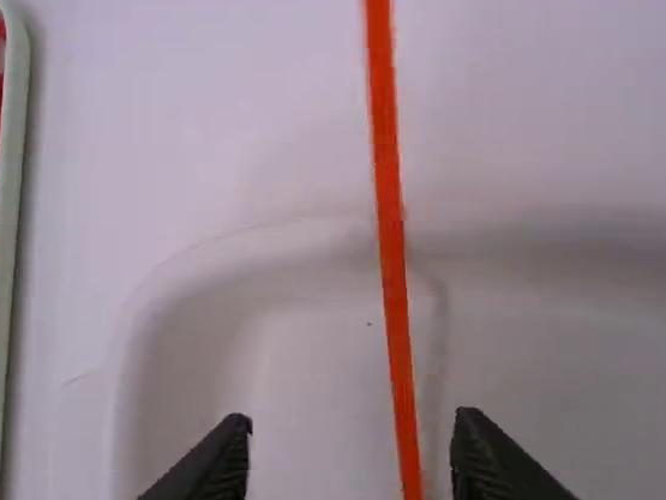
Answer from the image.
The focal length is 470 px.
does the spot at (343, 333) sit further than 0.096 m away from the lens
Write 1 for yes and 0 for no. 1
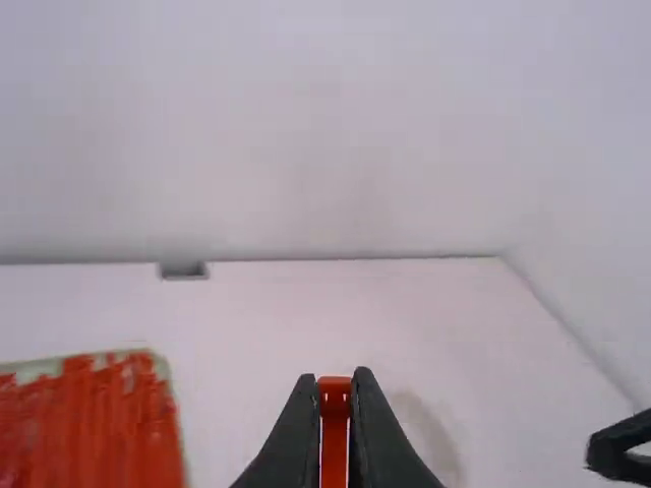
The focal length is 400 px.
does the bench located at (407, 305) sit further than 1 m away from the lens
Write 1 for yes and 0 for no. 0
